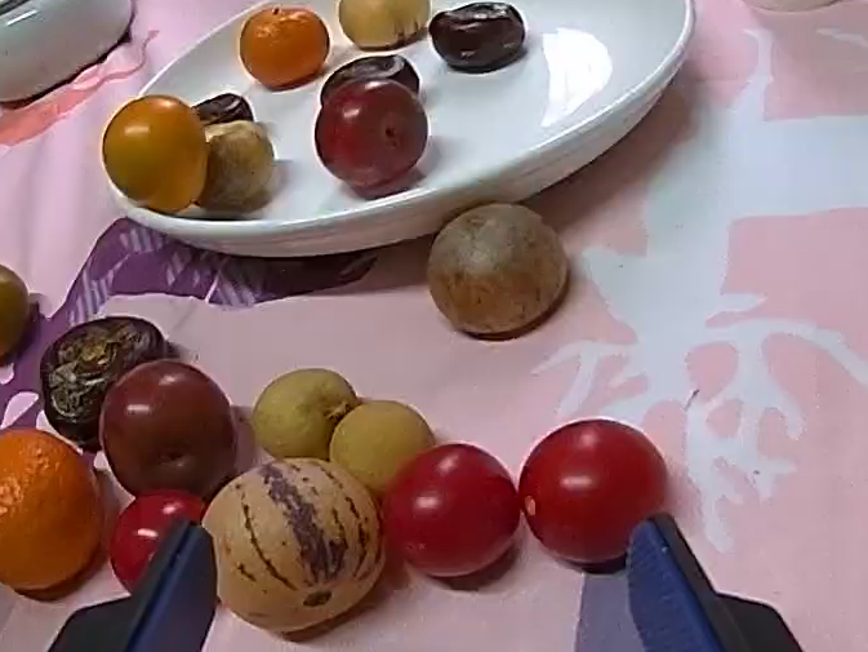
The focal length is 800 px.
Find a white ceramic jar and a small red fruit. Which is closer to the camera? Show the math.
White ceramic jar: pixel (53, 12), depth ≈ 48.5 cm
Small red fruit: pixel (591, 484), depth ≈ 16.1 cm
Depths: 16.1 < 48.5
Closer: small red fruit
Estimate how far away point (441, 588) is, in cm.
17.8
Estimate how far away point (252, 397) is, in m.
0.239
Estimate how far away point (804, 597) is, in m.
0.149
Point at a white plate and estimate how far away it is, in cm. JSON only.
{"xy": [605, 12], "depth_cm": 33.5}
